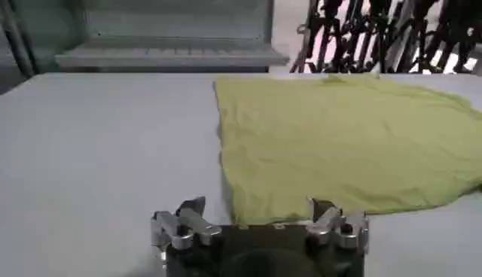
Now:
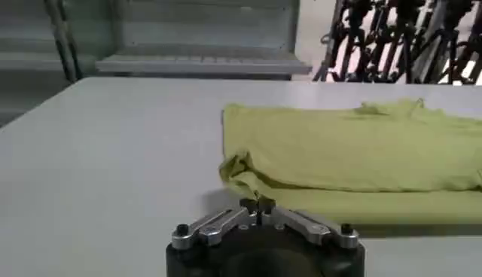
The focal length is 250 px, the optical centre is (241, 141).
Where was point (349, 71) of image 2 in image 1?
[326, 61]
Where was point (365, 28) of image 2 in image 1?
[340, 18]
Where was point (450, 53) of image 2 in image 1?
[420, 42]
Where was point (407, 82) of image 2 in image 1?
[381, 71]
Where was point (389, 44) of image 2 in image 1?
[363, 34]
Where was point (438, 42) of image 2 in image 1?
[409, 31]
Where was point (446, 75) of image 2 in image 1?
[417, 64]
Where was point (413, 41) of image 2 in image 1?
[386, 30]
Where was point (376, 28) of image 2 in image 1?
[351, 17]
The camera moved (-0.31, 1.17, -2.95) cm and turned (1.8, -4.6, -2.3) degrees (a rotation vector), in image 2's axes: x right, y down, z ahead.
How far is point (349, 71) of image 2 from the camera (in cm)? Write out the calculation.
Match in image 1: (326, 61)
Lens distortion: small
With the camera's turn undone = (326, 61) rotated by (-1.8, 4.6, 2.3) degrees = (351, 71)
Disparity in x = 351 - 349 = 2 px, too small to triangulate
Estimated depth ≈ 127.5 cm
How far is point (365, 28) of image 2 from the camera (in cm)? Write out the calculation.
Match in image 1: (340, 18)
Lens distortion: small
With the camera's turn undone = (340, 18) rotated by (-1.8, 4.6, 2.3) degrees = (367, 28)
Disparity in x = 367 - 365 = 2 px, too small to triangulate
Estimated depth ≈ 122.2 cm
